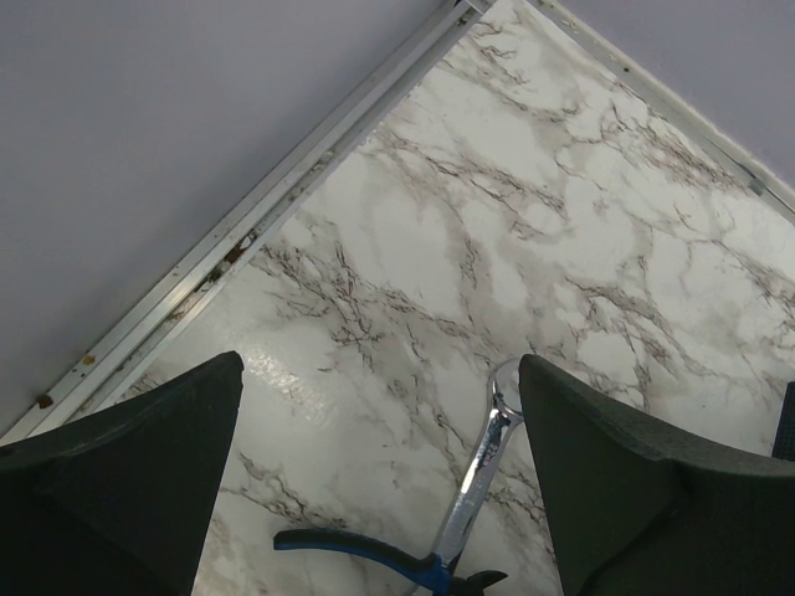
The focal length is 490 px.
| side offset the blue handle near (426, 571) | right 2 centimeters |
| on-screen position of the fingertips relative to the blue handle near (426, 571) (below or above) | above |
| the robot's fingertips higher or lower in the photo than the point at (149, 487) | higher |
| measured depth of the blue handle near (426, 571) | 31 centimeters |
